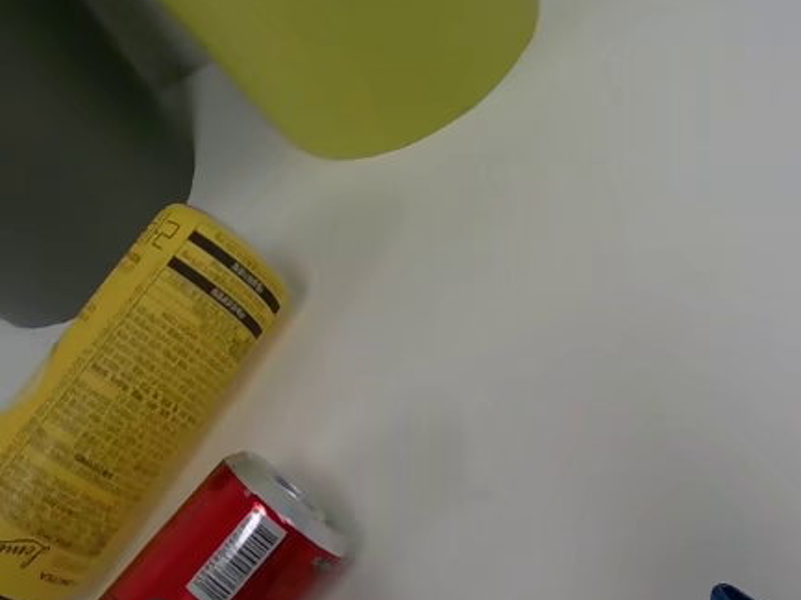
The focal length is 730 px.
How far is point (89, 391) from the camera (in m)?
0.271
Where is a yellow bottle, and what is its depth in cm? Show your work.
Location: (161, 341)
Endpoints: (45, 365), (173, 462)
Size in the image = √((173 - 45)² + (462 - 365)²) = 161 px
True size ≈ 6.1 cm
Depth = focal length · true size / size in the image = 730 · 6.1 / 161 = 27.7 cm
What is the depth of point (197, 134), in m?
0.442
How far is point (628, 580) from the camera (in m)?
0.218
